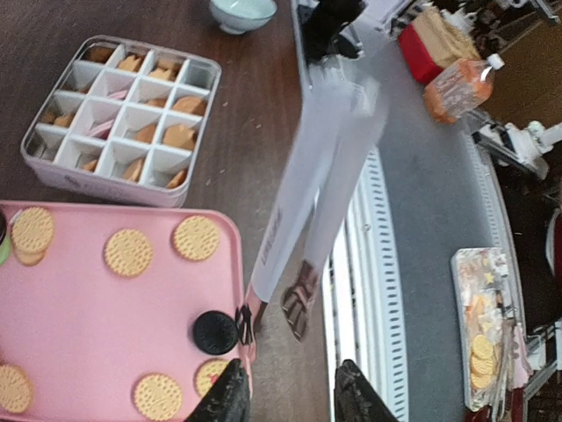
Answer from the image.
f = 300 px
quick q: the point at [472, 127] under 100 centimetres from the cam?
yes
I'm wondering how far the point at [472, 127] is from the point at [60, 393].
roughly 975 millimetres
